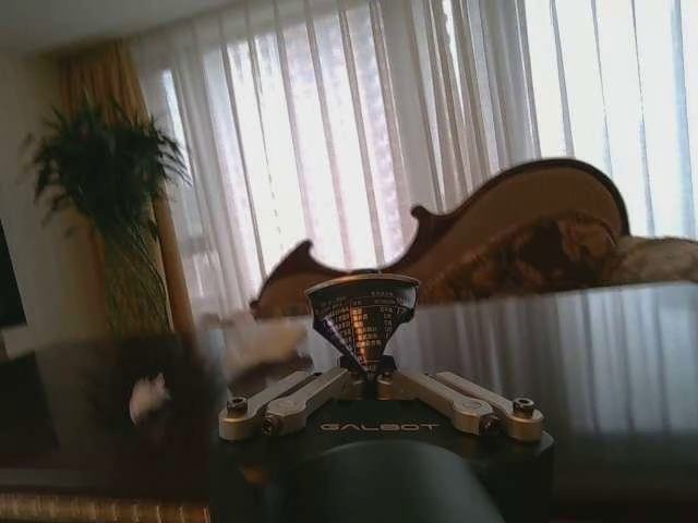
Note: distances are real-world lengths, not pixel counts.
Prompt: Pixel x=280, y=99 and pixel x=634, y=404: distance? Tell me briefly.
Response: Best guess: 2.58 m.

Prompt: Pixel x=99, y=28 and pixel x=659, y=195: distance? Tell me briefly.
Response: Best guess: 3.16 m.

Prompt: Pixel x=604, y=252 and pixel x=283, y=248: distance? Tell me briefly.
Response: Best guess: 1.77 m.

Prompt: Can you tell how far pixel x=280, y=99 is from the camera? Tell me briefly.
Response: Roughly 2.57 m.

Prompt: In terms of distance to the camera, which is greater: pixel x=634, y=404 or pixel x=659, y=195? Tell me briefly.
Response: Pixel x=659, y=195, by depth.

